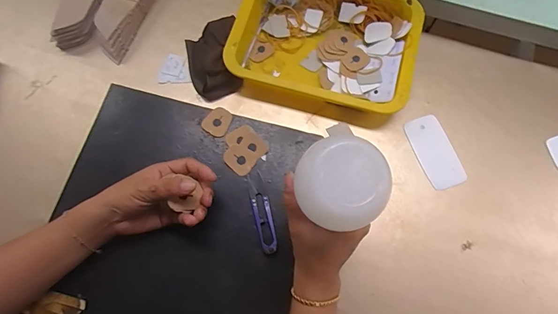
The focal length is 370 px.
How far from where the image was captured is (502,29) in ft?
1.83

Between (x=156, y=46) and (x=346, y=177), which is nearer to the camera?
(x=346, y=177)

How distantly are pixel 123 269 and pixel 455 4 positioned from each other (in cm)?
58.8

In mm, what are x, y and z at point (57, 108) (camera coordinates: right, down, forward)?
(-304, -66, 509)

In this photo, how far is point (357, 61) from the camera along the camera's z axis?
21.28 inches

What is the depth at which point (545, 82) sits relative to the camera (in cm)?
54.5

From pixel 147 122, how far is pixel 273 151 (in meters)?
0.17

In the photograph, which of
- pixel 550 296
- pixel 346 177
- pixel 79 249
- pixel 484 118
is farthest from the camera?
pixel 484 118

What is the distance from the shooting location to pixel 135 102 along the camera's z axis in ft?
1.64

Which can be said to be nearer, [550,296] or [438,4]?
[550,296]

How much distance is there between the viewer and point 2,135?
49.8 centimetres

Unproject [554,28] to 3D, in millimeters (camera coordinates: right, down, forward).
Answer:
(409, -191, 549)

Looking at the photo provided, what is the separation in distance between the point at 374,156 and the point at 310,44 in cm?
33.5

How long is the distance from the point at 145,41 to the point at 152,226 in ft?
0.94

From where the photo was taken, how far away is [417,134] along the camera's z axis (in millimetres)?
520

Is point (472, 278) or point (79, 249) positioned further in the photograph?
point (472, 278)

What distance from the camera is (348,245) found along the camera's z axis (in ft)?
1.18

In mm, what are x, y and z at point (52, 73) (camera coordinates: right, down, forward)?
(-322, -119, 527)

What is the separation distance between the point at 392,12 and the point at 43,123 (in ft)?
1.71

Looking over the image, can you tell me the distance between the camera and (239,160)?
47.3 cm

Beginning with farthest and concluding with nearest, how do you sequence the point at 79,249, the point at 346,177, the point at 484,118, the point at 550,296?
the point at 484,118
the point at 550,296
the point at 79,249
the point at 346,177

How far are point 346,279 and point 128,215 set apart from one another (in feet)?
0.88

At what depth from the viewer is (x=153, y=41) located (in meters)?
0.55
